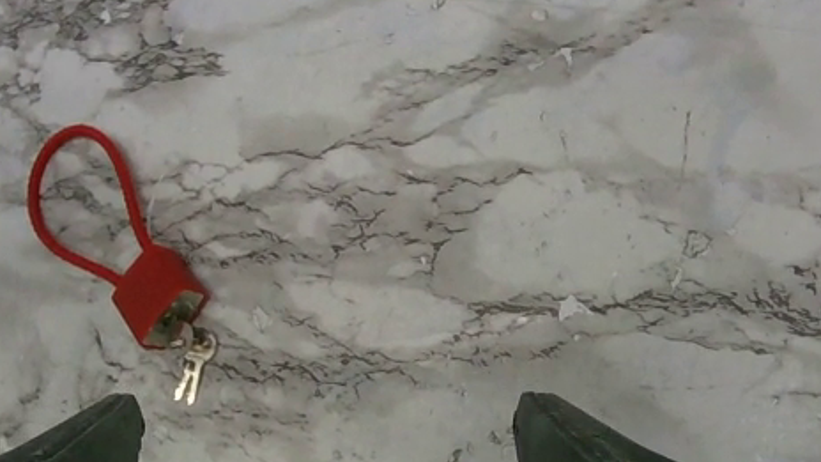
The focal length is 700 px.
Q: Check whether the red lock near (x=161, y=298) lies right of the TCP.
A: No
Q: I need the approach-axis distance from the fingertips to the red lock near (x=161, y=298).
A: 10.8 centimeters
